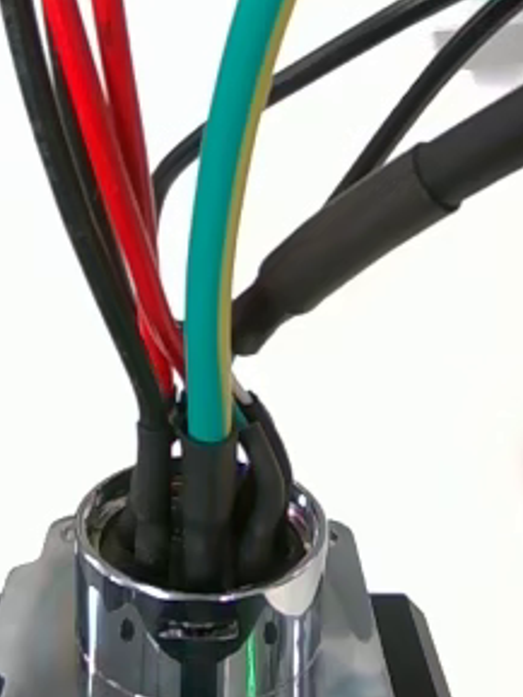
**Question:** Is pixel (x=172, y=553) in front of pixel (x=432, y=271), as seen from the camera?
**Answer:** yep

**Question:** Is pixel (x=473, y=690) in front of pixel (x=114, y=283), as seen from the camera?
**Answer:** nope

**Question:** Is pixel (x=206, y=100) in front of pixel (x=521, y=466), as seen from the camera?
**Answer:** nope

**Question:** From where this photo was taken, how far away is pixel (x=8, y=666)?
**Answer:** 0.094 m

